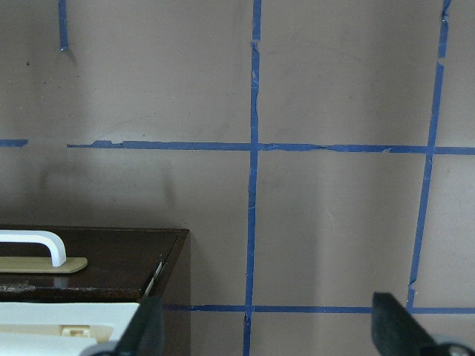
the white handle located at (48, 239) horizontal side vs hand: left
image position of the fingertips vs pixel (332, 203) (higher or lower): lower
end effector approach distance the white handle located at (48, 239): 0.195 metres
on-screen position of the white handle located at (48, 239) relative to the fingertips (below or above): above
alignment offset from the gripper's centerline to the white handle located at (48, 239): 0.210 metres left and 0.028 metres down
